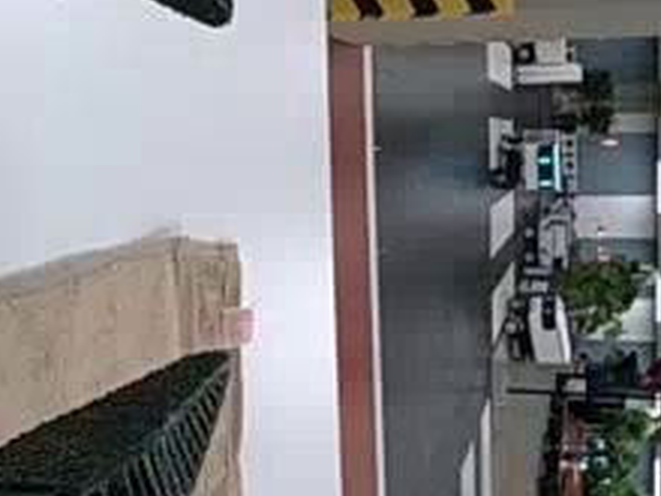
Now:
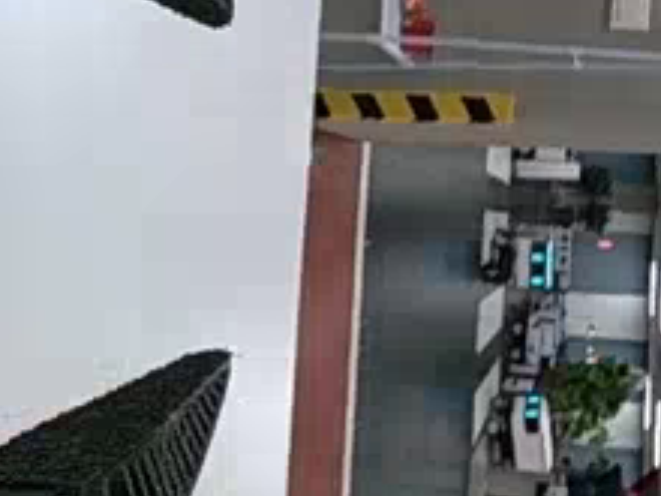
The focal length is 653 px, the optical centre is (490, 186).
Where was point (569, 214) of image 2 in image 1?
[572, 120]
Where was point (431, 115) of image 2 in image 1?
[430, 9]
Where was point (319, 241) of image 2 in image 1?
[330, 148]
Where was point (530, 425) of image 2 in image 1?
[547, 322]
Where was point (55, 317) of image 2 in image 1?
[121, 101]
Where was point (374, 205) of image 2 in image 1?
[379, 115]
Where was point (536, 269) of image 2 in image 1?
[544, 172]
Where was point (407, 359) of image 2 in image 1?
[424, 262]
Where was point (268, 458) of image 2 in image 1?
[319, 280]
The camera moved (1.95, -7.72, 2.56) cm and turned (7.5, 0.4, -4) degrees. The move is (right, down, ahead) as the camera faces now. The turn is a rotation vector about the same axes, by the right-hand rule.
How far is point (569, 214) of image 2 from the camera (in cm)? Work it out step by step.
Match in image 1: (572, 120)
Lens distortion: small
Without the rotation = (572, 120) rotated by (-7.5, -0.4, 4) degrees = (568, 211)
Shift in y = 211 - 214 = -3 px, too small to triangulate
Estimated depth: about 1099.8 cm
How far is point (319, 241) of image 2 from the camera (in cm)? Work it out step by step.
Match in image 1: (330, 148)
Lens distortion: small
Without the rotation = (330, 148) rotated by (-7.5, -0.4, 4) degrees = (325, 222)
Shift in y = 222 - 241 = -19 px
Pixels from centre = 222 - 186 = 36 px
Depth = (focal length * move down - pixels from centre * move ahead) / shift = (653 * (-7.72) - 36 * 2.56) / (-19) = (-5041.16 - 92.16) / (-19) = -5133.32 / (-19) = 270.2 cm
